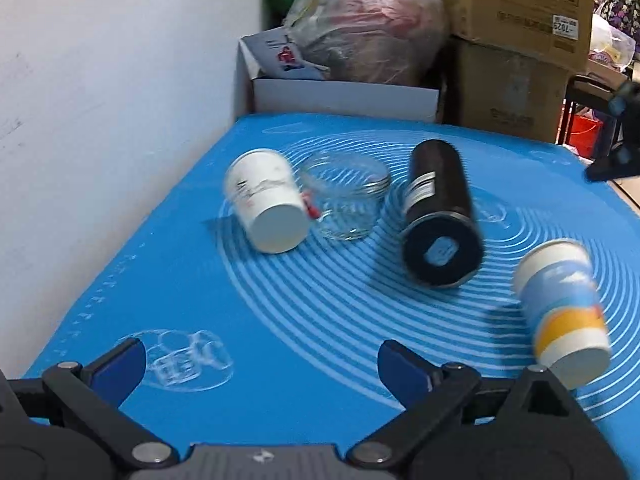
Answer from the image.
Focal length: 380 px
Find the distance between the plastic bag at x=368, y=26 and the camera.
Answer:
approximately 65.0 centimeters
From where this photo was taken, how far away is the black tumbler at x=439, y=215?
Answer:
approximately 25.0 centimeters
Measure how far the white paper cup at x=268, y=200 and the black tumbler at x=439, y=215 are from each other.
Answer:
approximately 13.6 centimeters
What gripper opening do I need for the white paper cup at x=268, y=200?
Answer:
approximately 5.9 centimeters
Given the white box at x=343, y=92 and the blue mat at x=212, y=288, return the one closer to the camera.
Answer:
the blue mat
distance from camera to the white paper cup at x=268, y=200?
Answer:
approximately 30.5 centimeters
